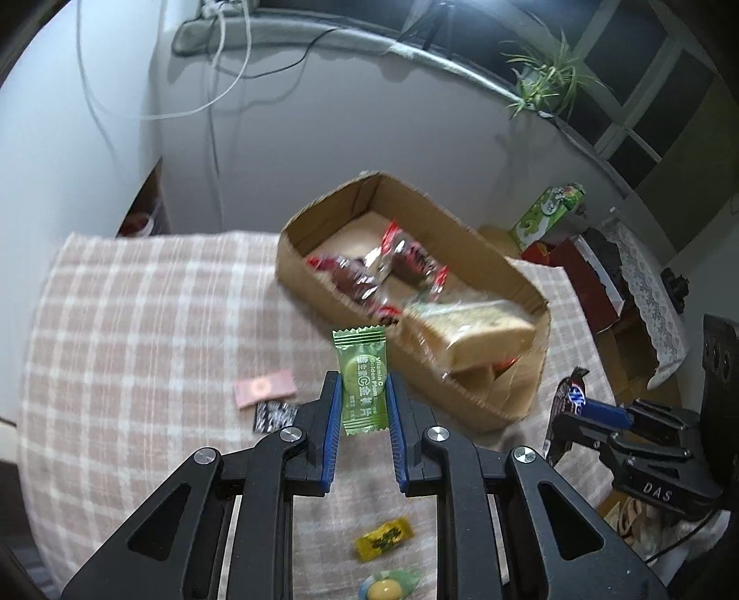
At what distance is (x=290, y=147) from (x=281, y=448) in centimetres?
65.1

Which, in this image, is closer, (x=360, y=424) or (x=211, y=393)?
(x=360, y=424)

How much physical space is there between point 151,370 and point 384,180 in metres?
0.309

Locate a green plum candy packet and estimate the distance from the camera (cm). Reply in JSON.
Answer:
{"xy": [360, 378], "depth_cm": 11.7}

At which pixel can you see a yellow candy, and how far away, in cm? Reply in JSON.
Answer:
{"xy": [384, 537], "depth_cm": 16.5}

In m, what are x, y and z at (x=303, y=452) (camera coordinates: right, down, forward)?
(-0.018, 0.043, 0.075)

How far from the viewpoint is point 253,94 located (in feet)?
1.398

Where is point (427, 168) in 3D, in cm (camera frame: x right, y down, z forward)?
(16.5, -36.0, 66.5)

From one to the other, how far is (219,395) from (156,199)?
0.653 m

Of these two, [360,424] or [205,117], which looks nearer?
[360,424]

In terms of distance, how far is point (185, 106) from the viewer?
0.396 m

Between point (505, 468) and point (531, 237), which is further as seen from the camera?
point (531, 237)

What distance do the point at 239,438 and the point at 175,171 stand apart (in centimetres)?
66.6

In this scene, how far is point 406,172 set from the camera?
669 mm

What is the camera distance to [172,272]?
0.230 metres

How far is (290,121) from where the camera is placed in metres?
0.502

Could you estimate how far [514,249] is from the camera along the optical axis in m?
0.871

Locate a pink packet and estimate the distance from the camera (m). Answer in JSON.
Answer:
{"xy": [263, 387], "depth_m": 0.205}

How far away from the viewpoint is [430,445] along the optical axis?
0.241 feet

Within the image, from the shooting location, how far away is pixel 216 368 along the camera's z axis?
206 millimetres

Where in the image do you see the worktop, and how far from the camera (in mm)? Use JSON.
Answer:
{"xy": [139, 323], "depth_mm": 197}

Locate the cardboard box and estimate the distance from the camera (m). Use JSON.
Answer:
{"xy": [466, 231], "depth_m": 0.297}
